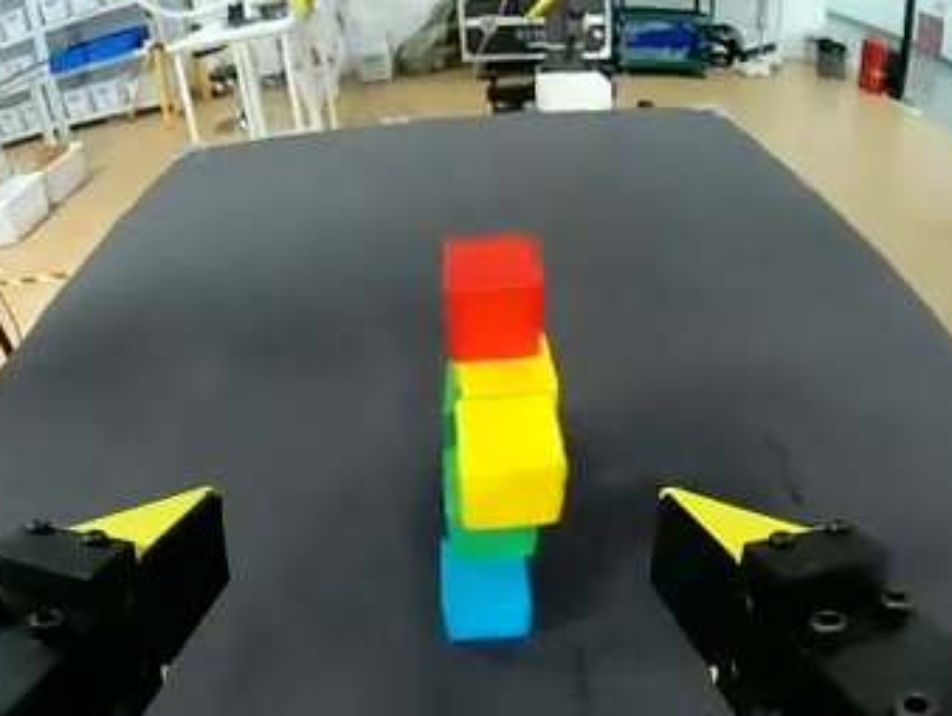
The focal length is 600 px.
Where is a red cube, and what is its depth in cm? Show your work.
Position in the image: (488, 274)
Edges: (492, 238), (492, 356)
Apparent span = 356 - 238 = 118 px
Actual span ≈ 3.9 cm
Depth = focal length * actual span / apparent span = 600 * 3.9 / 118 = 19.8 cm
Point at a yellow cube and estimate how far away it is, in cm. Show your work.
Position in the image: (508, 435)
Edges: (506, 395), (515, 525)
Apparent span = sqrt((515 - 506)^2 + (525 - 395)^2) = 130 px
Actual span ≈ 4.0 cm
Depth = focal length * actual span / apparent span = 600 * 4.0 / 130 = 18.5 cm
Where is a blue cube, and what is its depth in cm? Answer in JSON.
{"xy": [483, 590], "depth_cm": 18.8}
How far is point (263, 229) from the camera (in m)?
0.486
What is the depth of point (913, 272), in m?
1.623
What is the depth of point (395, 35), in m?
3.917
